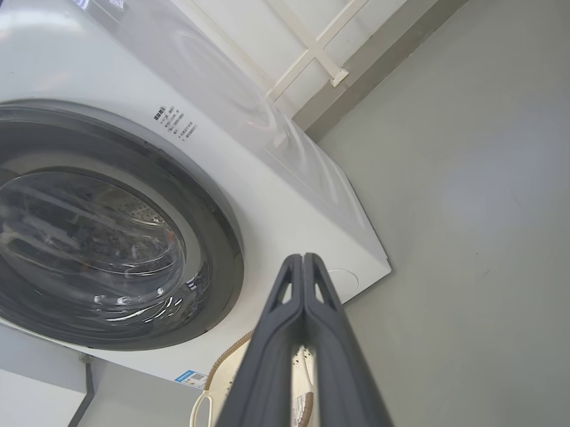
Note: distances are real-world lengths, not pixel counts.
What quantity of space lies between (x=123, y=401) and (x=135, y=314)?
889 mm

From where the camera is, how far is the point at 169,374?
2.295 feet

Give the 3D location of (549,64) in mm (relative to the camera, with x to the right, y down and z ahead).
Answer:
(528, -298, 578)

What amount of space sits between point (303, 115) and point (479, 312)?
0.950 meters

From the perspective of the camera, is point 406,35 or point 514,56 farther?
point 406,35

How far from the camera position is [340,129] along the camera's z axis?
44.76 inches

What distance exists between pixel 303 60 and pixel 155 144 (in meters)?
0.853

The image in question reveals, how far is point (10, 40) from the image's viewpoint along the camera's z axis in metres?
0.311

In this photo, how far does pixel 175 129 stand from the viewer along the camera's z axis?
0.379 meters

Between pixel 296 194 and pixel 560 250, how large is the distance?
366 mm

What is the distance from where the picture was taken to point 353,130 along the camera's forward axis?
1.057m

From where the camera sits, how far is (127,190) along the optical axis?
41.3 centimetres

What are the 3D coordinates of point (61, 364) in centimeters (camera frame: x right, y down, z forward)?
(-112.4, 76.1, 153.0)

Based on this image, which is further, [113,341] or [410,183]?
[410,183]

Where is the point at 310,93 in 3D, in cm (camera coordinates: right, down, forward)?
(9.9, -46.7, 118.9)

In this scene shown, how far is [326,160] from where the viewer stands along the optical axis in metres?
0.755

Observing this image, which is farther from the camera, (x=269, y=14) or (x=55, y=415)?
(x=55, y=415)

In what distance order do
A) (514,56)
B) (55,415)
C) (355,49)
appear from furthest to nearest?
1. (55,415)
2. (355,49)
3. (514,56)

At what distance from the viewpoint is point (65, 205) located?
452 millimetres

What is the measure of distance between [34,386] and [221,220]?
1.592 m

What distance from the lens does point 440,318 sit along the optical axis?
0.468m

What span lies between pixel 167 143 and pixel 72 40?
0.456 ft

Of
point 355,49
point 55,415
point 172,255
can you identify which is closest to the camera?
point 172,255
